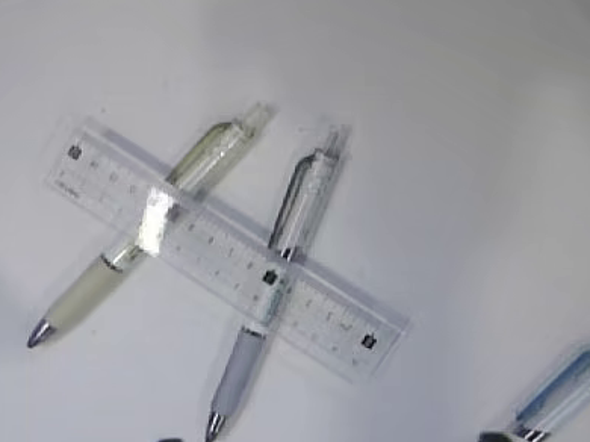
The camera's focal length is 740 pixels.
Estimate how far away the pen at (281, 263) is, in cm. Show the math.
True span ≈ 13.5 cm
Edge pixels: (223, 429), (326, 139)
Span in pixels = √((326 − 223)² + (429 − 139)²) = 308 px
Distance from the camera = focal length × true span ÷ span in pixels = 740 × 13.5 ÷ 308 = 32.4 cm
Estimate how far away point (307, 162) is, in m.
0.314
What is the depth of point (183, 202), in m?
0.318
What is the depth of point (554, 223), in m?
0.310
